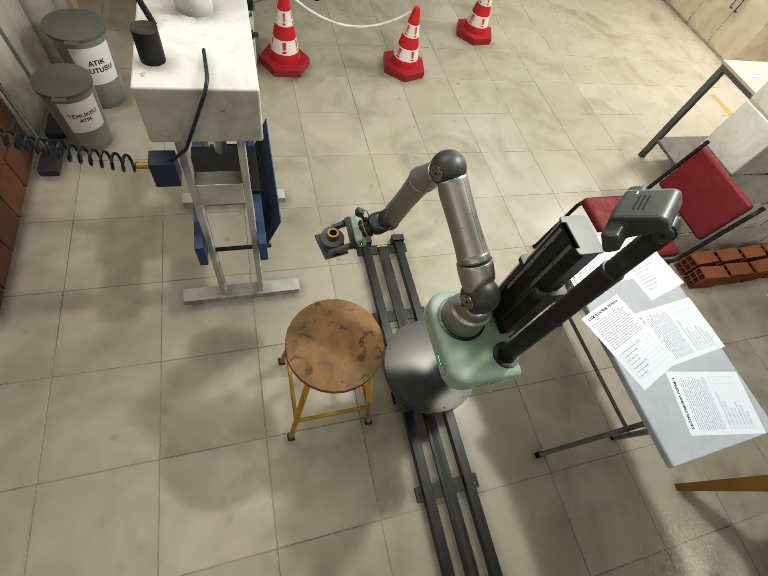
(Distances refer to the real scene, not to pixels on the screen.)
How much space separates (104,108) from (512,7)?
381.4 cm

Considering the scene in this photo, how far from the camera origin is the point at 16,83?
2.103m

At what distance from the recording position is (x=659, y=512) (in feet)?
6.219

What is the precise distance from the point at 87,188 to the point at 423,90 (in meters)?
2.334

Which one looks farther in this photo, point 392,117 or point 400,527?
point 392,117

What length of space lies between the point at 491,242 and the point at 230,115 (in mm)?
1784

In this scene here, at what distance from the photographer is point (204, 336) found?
189.6 centimetres

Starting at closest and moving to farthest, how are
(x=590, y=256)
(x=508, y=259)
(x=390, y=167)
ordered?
(x=590, y=256) < (x=508, y=259) < (x=390, y=167)

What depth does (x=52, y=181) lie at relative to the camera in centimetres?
214.4

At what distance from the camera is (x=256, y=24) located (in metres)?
3.155

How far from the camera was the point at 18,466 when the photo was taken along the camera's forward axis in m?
1.526

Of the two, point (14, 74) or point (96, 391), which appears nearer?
point (96, 391)

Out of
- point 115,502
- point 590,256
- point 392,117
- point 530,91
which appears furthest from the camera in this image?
point 530,91

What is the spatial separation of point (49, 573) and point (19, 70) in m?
2.371

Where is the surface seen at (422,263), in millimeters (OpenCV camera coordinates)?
(220, -140, 2337)

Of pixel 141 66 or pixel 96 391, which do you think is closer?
pixel 141 66

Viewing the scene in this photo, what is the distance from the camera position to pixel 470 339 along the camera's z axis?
132.8 centimetres

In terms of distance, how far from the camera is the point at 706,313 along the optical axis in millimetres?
2564

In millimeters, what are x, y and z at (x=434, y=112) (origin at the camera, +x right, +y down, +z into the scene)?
(375, -1303, 3038)

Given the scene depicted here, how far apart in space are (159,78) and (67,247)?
141.7 centimetres

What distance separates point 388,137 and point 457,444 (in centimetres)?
201.0

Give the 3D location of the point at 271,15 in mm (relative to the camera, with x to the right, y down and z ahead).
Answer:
(-894, -2165, 3251)

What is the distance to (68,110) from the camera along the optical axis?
80.03 inches
